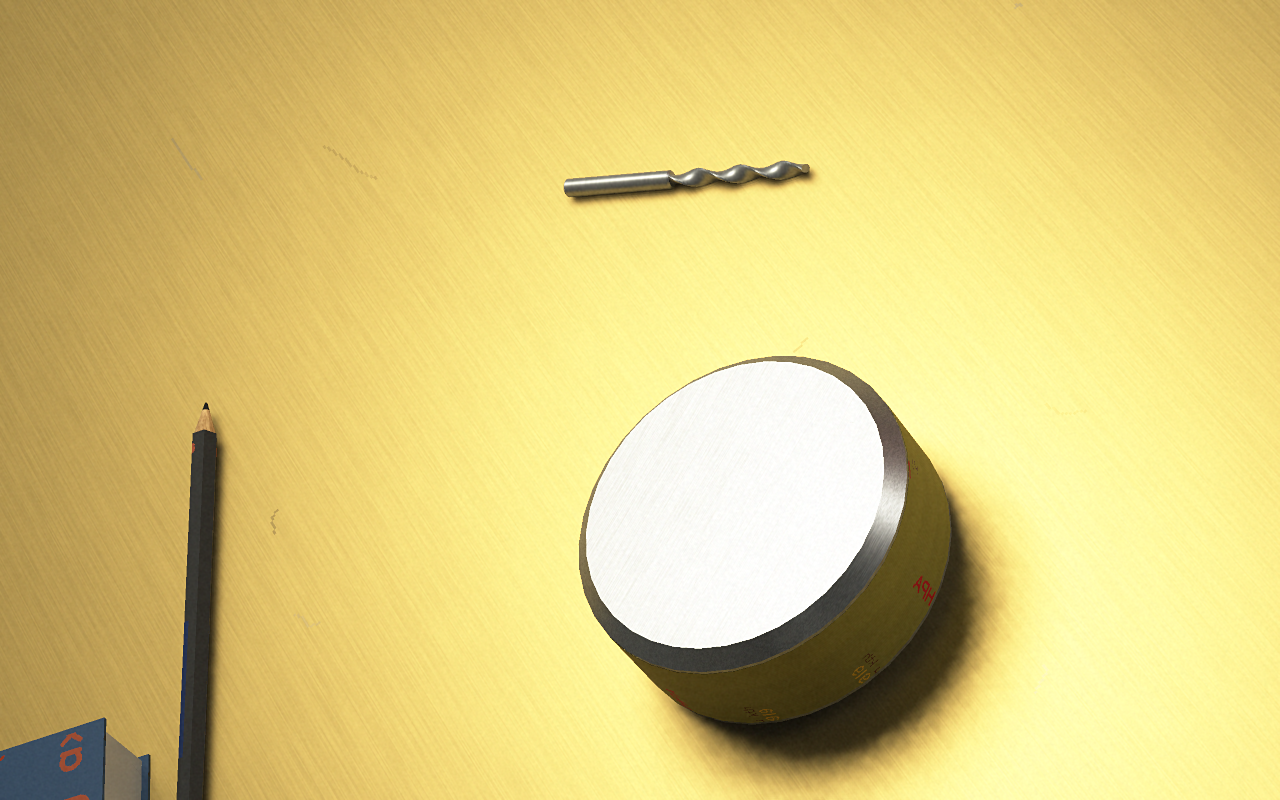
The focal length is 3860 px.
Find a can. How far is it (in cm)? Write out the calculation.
Location: (765, 540)
Edge pixels: (628, 655), (903, 425)
Size in the image = √((903 − 628)² + (655 − 425)²) = 359 px
True size ≈ 8.3 cm
Depth = focal length × true size / size in the image = 3860 × 8.3 / 359 = 89.2 cm
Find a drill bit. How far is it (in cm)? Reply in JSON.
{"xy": [672, 179], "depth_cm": 100.8}
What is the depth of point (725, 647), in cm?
88.2
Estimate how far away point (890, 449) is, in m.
0.89
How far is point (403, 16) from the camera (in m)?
1.09
